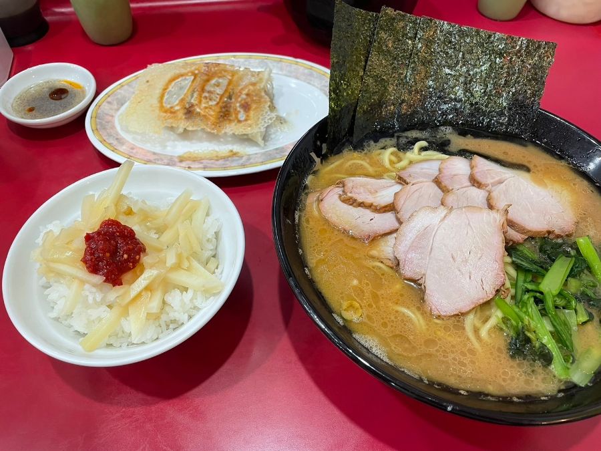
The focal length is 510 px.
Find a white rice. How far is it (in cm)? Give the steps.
Pixel: (99, 310)
Edges: (48, 314), (220, 276)
Span in pixels = √((220 − 48)² + (314 − 276)²) = 176 px
Actual span ≈ 10.4 cm
Distance from the camera = focal length × actual span ÷ span in pixels = 510 × 10.4 ÷ 176 = 30.1 cm
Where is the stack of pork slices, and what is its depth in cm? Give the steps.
Pixel: (445, 224)
Edges: (307, 202), (571, 232)
Span in pixels = √((571 − 307)² + (232 − 202)²) = 266 px
Actual span ≈ 17.3 cm
Distance from the camera = focal length × actual span ÷ span in pixels = 510 × 17.3 ÷ 266 = 33.2 cm
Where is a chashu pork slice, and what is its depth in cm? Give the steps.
Pixel: (465, 260)
Edges: (443, 315), (485, 209)
Span in pixels = √((485 − 443)² + (315 − 209)²) = 114 px
Actual span ≈ 6.8 cm
Distance from the camera = focal length × actual span ÷ span in pixels = 510 × 6.8 ÷ 114 = 30.4 cm
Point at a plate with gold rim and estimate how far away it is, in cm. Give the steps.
Pixel: (212, 147)
Edges: (93, 143), (326, 103)
Span in pixels = √((326 − 93)² + (143 − 103)²) = 236 px
Actual span ≈ 21.1 cm
Distance from the camera = focal length × actual span ÷ span in pixels = 510 × 21.1 ÷ 236 = 45.6 cm
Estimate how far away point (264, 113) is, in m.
0.45
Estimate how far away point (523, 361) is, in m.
0.28
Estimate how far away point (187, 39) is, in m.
0.60
